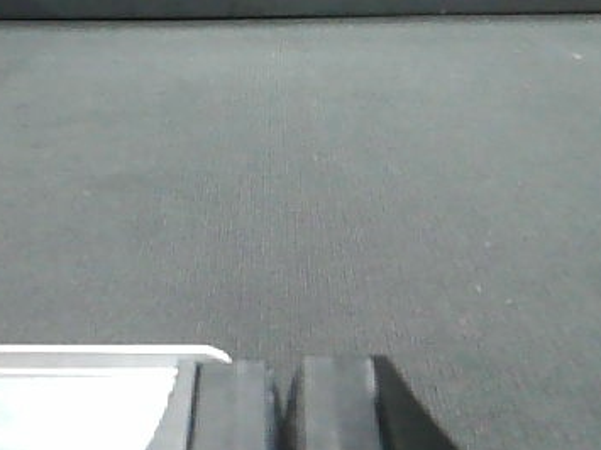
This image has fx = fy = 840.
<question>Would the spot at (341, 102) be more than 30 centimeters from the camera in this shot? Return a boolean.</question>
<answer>true</answer>
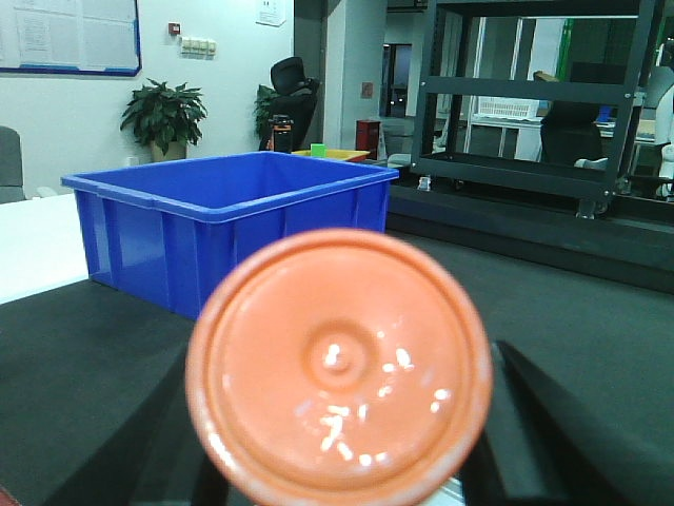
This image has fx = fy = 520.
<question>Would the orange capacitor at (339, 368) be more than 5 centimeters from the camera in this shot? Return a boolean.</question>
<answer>true</answer>
